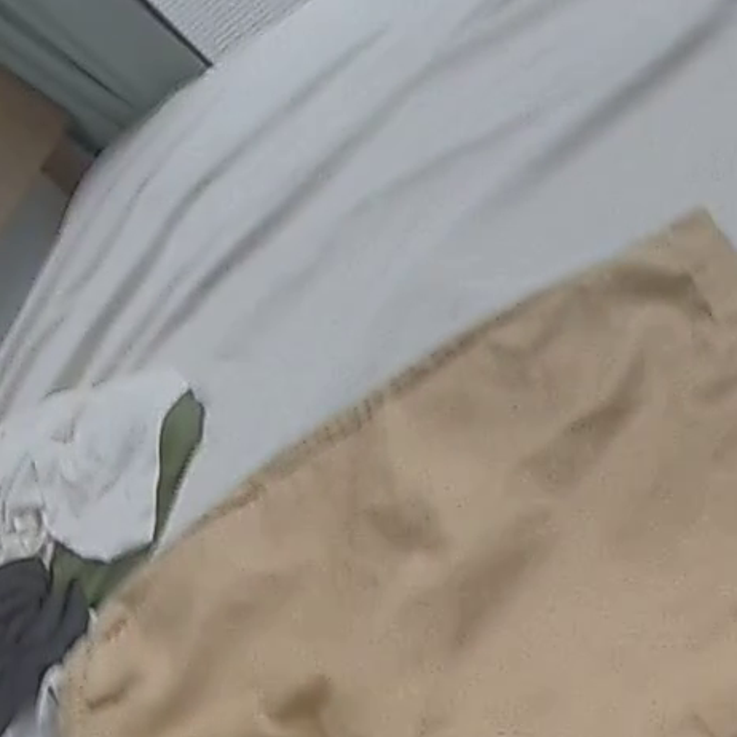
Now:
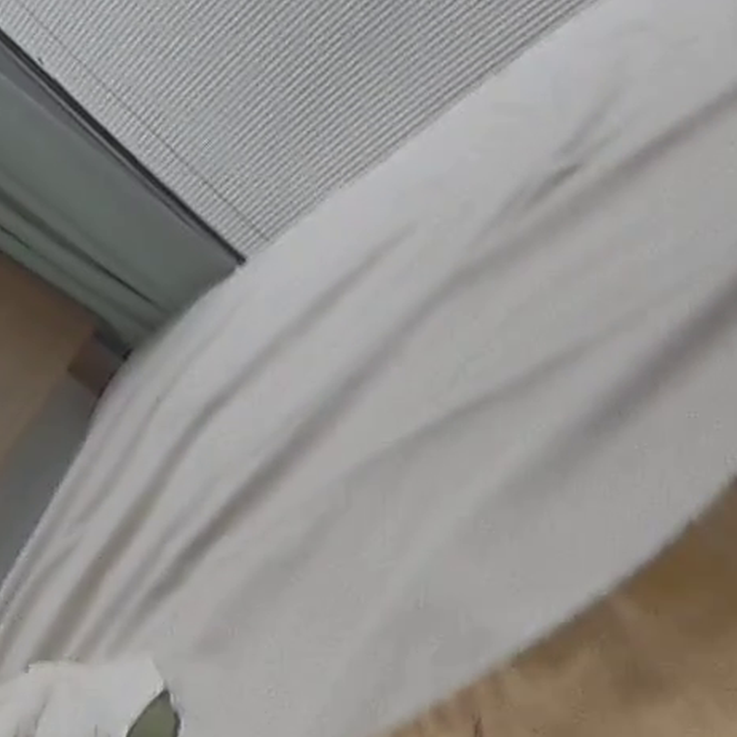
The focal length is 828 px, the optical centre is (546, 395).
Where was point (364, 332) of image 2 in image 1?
[350, 110]
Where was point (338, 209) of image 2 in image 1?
[312, 12]
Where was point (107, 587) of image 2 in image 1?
[117, 331]
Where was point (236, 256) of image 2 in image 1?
[204, 58]
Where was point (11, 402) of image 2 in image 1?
out of view
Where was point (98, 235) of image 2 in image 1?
[76, 34]
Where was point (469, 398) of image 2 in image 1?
[447, 150]
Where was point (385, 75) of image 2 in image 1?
out of view
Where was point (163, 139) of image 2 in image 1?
out of view
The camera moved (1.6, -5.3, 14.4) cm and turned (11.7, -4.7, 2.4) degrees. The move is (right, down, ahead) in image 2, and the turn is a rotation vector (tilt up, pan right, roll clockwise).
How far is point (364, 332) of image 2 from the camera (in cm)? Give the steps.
In image 1: (350, 110)
Lens distortion: too large to triangulate
Depth by eye: about 63.6 cm
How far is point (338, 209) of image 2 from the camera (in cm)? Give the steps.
In image 1: (312, 12)
Lens distortion: too large to triangulate
Depth by eye: about 102.0 cm
